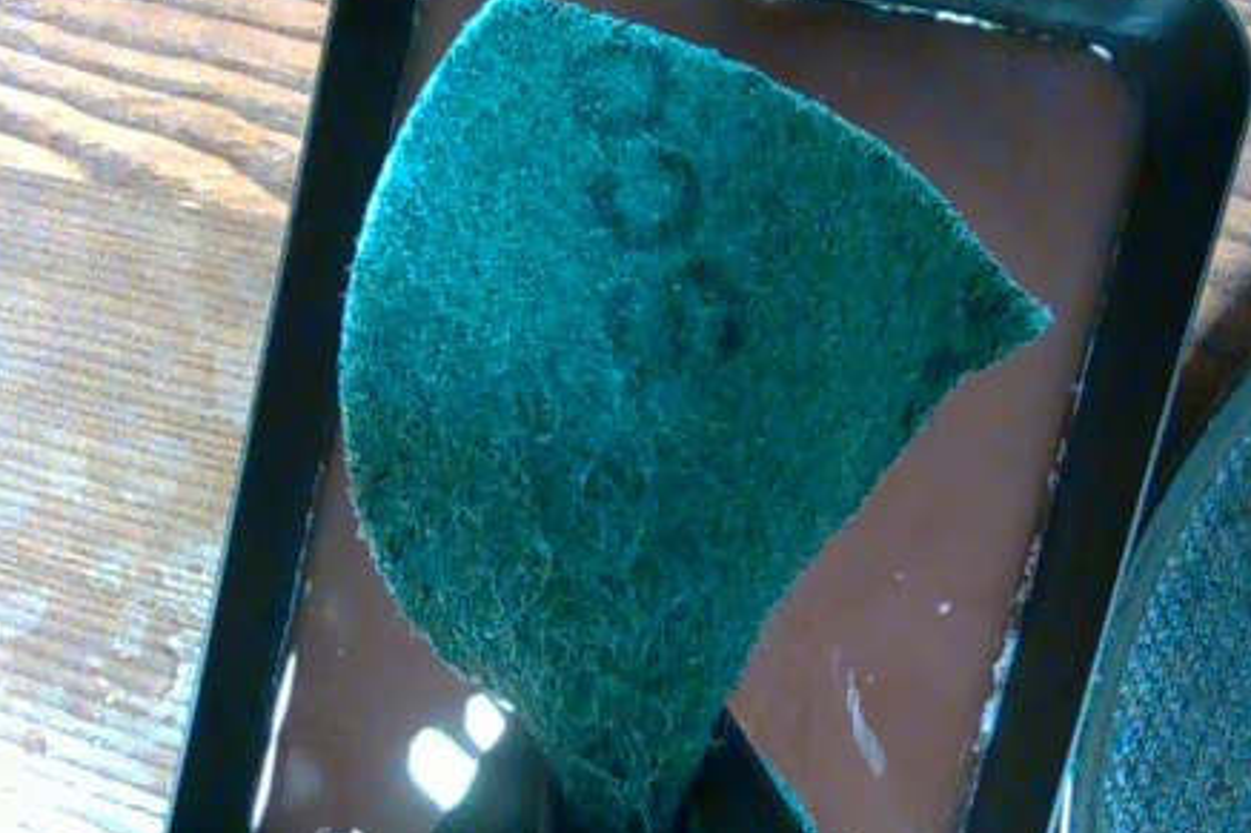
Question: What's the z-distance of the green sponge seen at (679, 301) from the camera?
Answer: 7.5 centimeters

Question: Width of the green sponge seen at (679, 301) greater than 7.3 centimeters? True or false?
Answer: False

